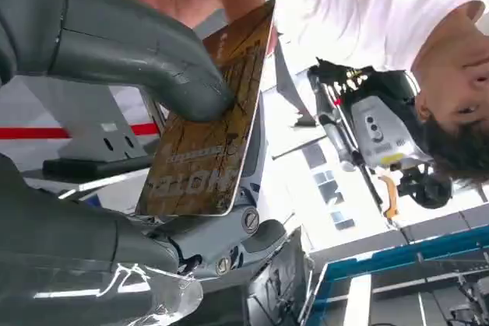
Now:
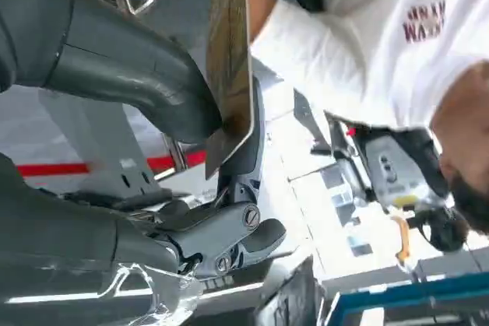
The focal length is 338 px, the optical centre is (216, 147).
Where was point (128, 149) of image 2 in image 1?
[109, 112]
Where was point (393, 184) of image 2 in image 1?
[380, 143]
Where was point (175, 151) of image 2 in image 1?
[159, 116]
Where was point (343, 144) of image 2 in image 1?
[328, 108]
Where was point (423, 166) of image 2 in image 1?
[408, 123]
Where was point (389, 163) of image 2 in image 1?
[375, 122]
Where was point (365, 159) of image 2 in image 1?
[351, 121]
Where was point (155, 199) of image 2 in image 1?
[140, 164]
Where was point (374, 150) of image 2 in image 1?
[360, 111]
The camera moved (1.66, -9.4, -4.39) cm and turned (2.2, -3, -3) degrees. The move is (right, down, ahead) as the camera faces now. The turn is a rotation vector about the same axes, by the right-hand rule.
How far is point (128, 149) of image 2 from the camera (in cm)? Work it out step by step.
In image 1: (109, 112)
Lens distortion: small
Without the rotation = (109, 112) rotated by (-2.2, 3, 3) degrees = (130, 121)
Disparity in y = 121 − 149 = -28 px
Pixels from centre = 121 − 147 = -26 px
Depth = (focal length × move down − pixels from centre × move ahead) ÷ disparity = (338 × (-9.4) − (-26) × (-4.39)) ÷ (-28) = (-3177.2 − 114.14) ÷ (-28) = -3291.34 ÷ (-28) = 117.5 cm
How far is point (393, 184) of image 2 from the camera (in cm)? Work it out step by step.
In image 1: (380, 143)
Lens distortion: small
Without the rotation = (380, 143) rotated by (-2.2, 3, 3) degrees = (402, 165)
Disparity in y = 165 − 184 = -19 px
Pixels from centre = 165 − 147 = 18 px
Depth = (focal length × move down − pixels from centre × move ahead) ÷ disparity = (338 × (-9.4) − 18 × (-4.39)) ÷ (-19) = (-3177.2 − (-79.02)) ÷ (-19) = -3098.18 ÷ (-19) = 163.1 cm
